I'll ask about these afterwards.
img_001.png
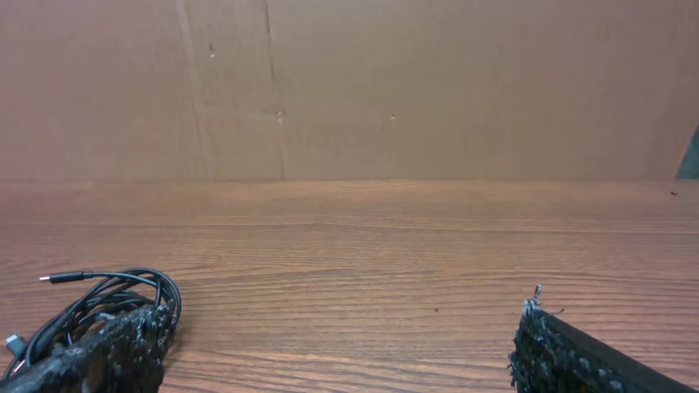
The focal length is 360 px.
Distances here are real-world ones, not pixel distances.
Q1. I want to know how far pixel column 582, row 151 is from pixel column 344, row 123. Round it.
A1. 16 inches

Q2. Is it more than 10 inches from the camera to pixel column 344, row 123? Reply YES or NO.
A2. YES

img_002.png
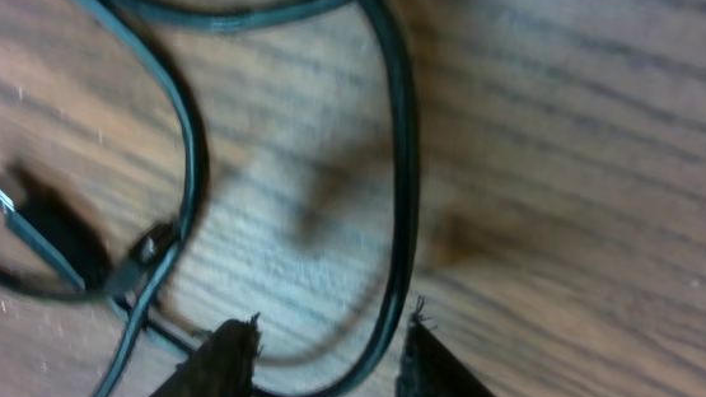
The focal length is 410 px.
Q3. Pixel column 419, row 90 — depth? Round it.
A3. 4 inches

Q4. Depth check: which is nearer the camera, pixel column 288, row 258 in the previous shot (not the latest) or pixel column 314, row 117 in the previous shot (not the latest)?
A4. Pixel column 288, row 258 in the previous shot (not the latest)

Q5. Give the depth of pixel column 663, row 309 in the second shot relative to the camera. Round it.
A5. 4 inches

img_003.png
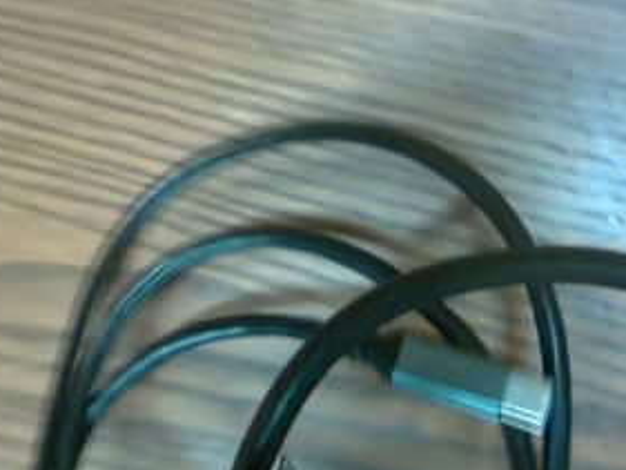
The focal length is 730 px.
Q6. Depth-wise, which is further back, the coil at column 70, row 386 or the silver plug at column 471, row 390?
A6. The coil

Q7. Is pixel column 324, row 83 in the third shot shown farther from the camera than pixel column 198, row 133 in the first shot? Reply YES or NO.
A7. NO

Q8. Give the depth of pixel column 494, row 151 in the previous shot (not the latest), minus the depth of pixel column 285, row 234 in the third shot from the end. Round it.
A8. -15 inches

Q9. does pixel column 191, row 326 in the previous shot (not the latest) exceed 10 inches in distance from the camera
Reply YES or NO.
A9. NO

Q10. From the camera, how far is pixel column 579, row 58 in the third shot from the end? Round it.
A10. 21 inches

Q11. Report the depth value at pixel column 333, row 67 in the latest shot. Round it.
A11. 7 inches

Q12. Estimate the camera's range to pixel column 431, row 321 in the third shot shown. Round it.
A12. 6 inches

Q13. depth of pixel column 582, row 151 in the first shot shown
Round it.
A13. 23 inches

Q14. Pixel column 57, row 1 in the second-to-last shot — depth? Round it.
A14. 4 inches

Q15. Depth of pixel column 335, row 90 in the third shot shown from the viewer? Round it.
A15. 7 inches

